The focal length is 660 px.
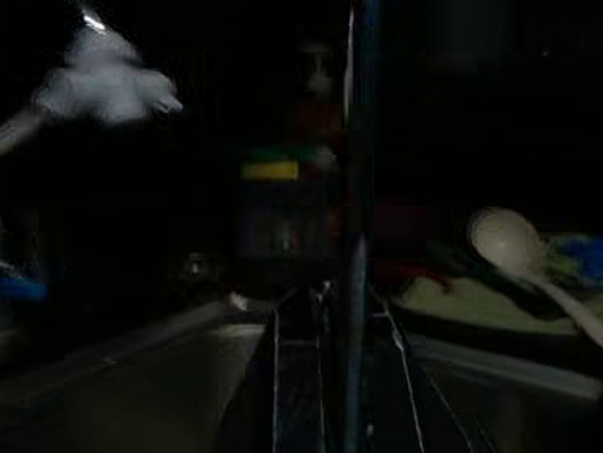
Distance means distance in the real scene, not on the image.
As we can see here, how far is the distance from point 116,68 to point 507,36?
23.31 inches

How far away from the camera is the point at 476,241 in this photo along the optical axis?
74.4cm

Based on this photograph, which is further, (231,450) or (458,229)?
(458,229)

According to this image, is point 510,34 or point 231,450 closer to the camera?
point 231,450

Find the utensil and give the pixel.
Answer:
[365,89]

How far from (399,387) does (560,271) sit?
2.180 feet

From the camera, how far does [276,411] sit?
76 millimetres

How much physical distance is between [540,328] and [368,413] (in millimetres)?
559

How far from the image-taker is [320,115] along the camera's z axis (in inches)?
34.10

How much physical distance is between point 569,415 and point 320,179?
41.3cm

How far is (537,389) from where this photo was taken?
1.770 ft

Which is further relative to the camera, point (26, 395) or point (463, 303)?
point (463, 303)

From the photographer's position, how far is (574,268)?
0.69 metres

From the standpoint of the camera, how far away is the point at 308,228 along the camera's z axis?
0.82 metres

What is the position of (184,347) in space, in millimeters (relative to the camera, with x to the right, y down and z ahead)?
(-114, 116, 635)

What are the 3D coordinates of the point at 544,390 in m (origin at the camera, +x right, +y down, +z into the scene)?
(0.194, 0.132, 0.536)

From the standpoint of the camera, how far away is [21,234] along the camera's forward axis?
0.53 meters

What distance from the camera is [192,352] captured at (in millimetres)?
637
